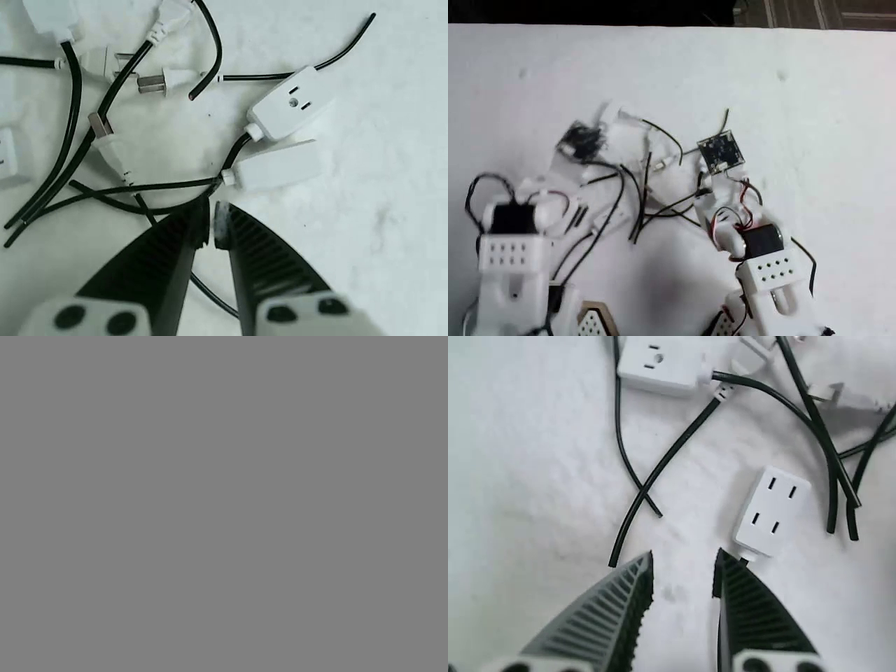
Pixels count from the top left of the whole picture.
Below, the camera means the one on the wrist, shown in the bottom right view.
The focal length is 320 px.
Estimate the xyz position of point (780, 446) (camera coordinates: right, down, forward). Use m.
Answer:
(0.067, -0.034, 0.194)

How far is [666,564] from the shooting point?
21.2 cm

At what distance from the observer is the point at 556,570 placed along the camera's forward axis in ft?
0.750

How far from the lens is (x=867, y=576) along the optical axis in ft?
0.609

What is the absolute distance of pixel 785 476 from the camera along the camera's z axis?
0.617 ft

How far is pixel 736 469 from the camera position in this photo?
200 mm

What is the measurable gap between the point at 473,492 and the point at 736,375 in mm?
207

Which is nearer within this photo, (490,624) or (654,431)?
(654,431)

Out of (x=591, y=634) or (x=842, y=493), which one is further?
(x=842, y=493)

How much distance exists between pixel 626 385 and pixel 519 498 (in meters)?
0.114

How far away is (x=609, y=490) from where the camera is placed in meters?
0.219

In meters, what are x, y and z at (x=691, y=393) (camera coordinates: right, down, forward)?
(0.012, -0.069, 0.199)

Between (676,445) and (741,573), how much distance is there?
11.4cm

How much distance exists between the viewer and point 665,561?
212mm

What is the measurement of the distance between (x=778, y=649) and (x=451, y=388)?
286 millimetres

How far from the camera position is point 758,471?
0.651 ft

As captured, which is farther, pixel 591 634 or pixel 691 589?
pixel 691 589
